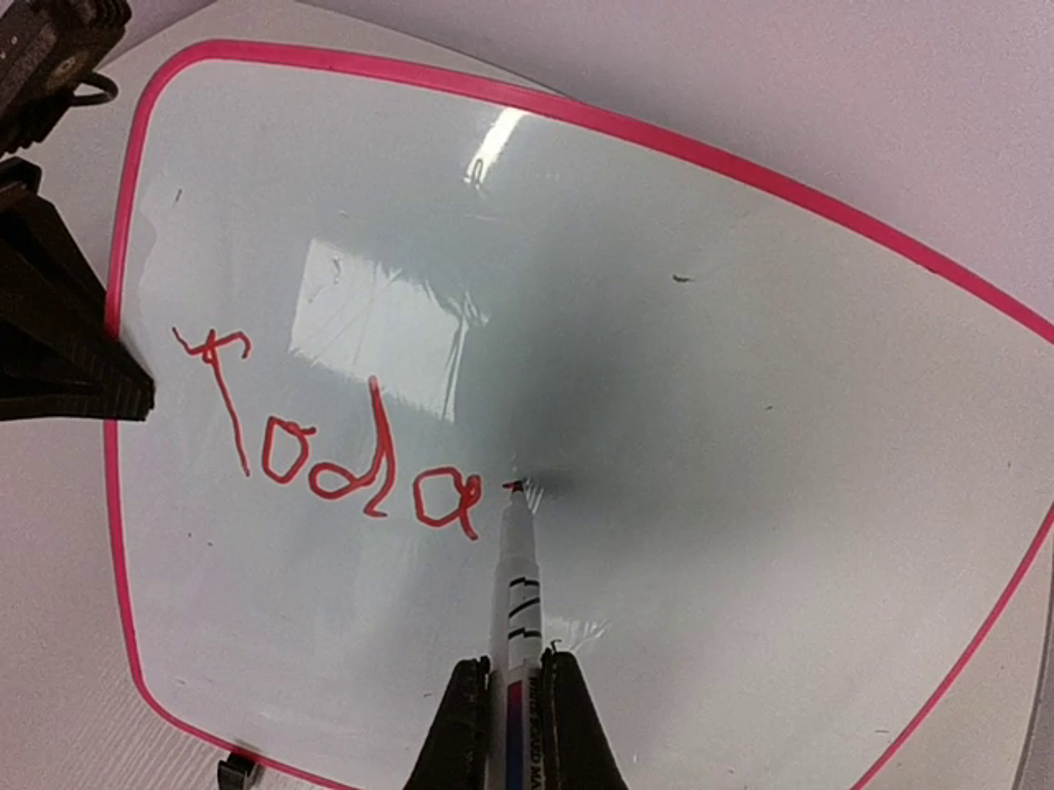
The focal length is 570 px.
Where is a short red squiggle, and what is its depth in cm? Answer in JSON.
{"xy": [470, 489], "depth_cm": 16.8}
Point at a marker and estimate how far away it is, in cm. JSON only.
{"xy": [514, 766], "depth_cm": 6.6}
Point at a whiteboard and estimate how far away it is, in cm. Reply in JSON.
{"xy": [407, 288], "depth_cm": 15.4}
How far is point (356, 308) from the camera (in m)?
0.156
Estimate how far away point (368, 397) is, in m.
0.162
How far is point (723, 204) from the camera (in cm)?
14.3
